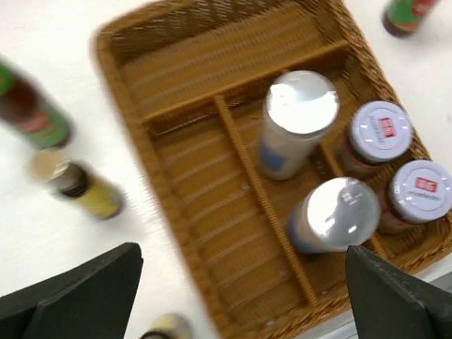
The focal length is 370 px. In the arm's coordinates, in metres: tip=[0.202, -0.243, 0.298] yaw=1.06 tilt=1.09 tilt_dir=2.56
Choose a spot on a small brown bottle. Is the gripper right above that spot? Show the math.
Small brown bottle: at (4, 91)
Going straight down, the gripper lands at: (220, 273)
Offset right in the picture ≈ -0.196 m
Offset up in the picture ≈ 0.151 m
Picture right, in the arm's axes = (cos(yaw), sin(yaw)) = (cos(1.06), sin(1.06)) = (0.489, 0.872)
Picture up, in the arm's axes = (-sin(yaw), cos(yaw)) = (-0.872, 0.489)
Move = offset right × picture right + offset up × picture up = -0.196 × (0.489, 0.872) + 0.151 × (-0.872, 0.489) = (-0.228, -0.097) m
Goal = tip + move = (0.202, -0.243) + (-0.228, -0.097) = (-0.026, -0.340) m
Distance to move = √((-0.228)² + (-0.097)²) = 0.248 m
Lined up (within 0.02 m)? 0.248 ≥ 0.02, so no
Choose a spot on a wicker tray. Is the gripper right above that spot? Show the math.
Wicker tray: at (191, 62)
Going straight down, the gripper lands at: (220, 273)
Offset right in the picture ≈ -0.043 m
Offset up in the picture ≈ 0.265 m
Picture right, in the arm's axes = (cos(yaw), sin(yaw)) = (cos(1.06), sin(1.06)) = (0.489, 0.872)
Picture up, in the arm's axes = (-sin(yaw), cos(yaw)) = (-0.872, 0.489)
Move = offset right × picture right + offset up × picture up = -0.043 × (0.489, 0.872) + 0.265 × (-0.872, 0.489) = (-0.252, 0.092) m
Goal = tip + move = (0.202, -0.243) + (-0.252, 0.092) = (-0.050, -0.151) m
Distance to move = √((-0.252)² + 0.092²) = 0.268 m
Lined up (within 0.02 m)? 0.268 ≥ 0.02, so no
